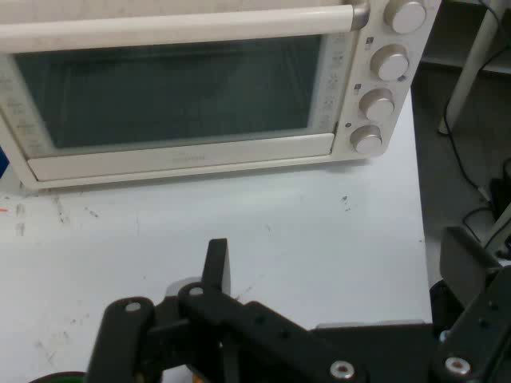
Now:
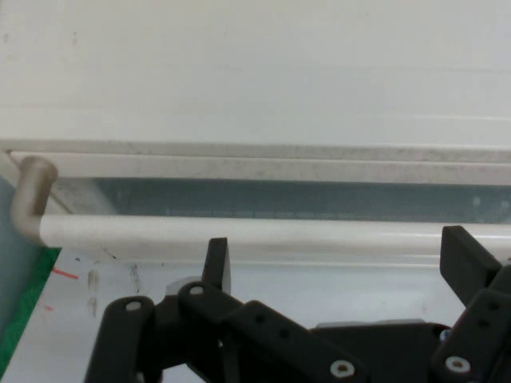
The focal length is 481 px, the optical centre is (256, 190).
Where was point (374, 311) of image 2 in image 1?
[262, 202]
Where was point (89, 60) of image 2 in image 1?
out of view
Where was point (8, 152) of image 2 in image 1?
out of view
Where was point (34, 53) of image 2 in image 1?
out of view
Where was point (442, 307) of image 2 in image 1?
[316, 192]
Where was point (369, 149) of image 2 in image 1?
out of view
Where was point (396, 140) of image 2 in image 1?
out of view
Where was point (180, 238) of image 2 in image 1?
[64, 34]
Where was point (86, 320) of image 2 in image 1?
[15, 239]
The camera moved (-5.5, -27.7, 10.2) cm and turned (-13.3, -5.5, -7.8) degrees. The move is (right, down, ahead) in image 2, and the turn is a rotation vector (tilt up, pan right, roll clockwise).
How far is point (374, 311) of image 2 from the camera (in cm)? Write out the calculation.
Same point in image 1: (262, 202)
Lens distortion: small
Without the rotation = (262, 202) rotated by (13.3, 5.5, 7.8) degrees = (315, 93)
Parallax in y = 93 − 311 = -218 px
Pixels from centre = 93 − 190 = -97 px
Depth = (focal length × move down − pixels from centre × move ahead) ÷ parallax = (481 × (-27.7) − (-97) × 10.2) ÷ (-218) = (-13323.7 − (-989.4)) ÷ (-218) = -12334.3 ÷ (-218) = 56.6 cm
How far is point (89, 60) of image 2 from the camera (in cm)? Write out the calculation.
Same point in image 1: out of view, so can't triangulate
Depth by eye ≈ 31.1 cm
